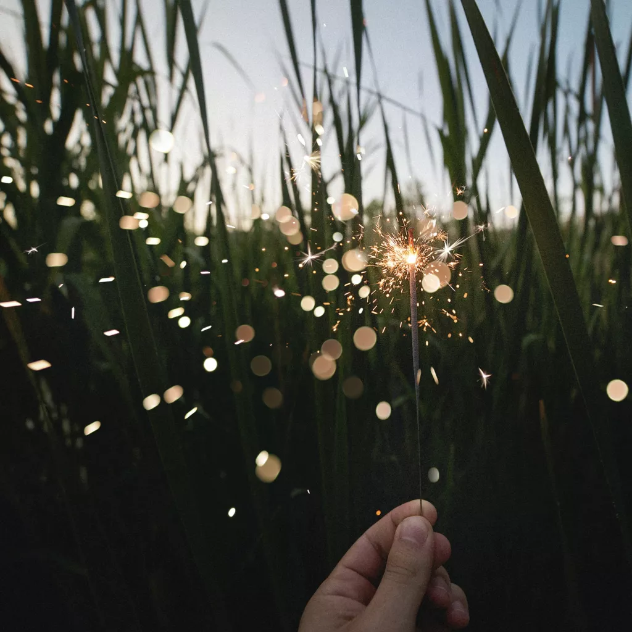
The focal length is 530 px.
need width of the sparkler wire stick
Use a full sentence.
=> The width across the sparkler wire stick works out to 0.3 centimetres.
